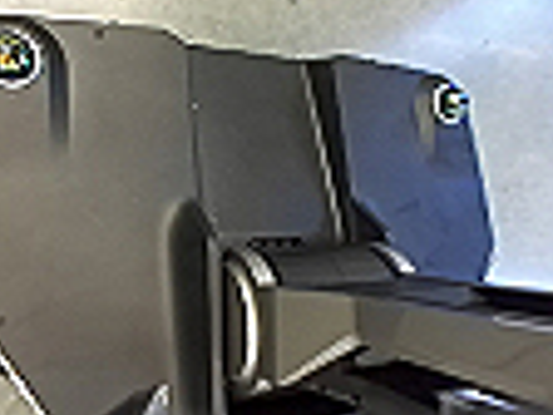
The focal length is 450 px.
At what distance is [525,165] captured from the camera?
46.06 inches

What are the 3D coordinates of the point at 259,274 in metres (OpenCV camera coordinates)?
(-0.015, 0.055, 0.372)

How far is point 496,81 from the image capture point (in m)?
1.144

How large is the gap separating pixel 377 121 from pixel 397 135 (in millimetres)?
34

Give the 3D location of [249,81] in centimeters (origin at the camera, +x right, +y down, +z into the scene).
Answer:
(-3.5, -15.8, 56.2)

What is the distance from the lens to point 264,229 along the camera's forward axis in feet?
1.686

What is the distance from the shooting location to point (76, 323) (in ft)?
1.232

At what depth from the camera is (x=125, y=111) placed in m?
0.427

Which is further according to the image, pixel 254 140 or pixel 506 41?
pixel 506 41

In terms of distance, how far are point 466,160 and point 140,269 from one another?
1.576 ft

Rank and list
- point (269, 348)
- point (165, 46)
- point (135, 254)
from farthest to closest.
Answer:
point (165, 46), point (135, 254), point (269, 348)

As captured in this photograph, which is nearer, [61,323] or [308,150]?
[61,323]

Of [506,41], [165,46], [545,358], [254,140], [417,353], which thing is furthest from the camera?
[506,41]

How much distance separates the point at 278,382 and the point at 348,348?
0.069 metres

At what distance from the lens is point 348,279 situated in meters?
0.404

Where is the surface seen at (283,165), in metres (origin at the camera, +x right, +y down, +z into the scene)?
(0.008, -0.052, 0.554)

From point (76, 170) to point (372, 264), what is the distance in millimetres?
291

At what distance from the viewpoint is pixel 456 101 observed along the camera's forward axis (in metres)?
0.643

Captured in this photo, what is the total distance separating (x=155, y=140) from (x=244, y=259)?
15.2 centimetres

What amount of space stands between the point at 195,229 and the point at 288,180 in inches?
6.79

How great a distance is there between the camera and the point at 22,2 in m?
0.660

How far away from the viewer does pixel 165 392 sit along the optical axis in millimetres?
392

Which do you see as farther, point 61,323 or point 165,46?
point 165,46
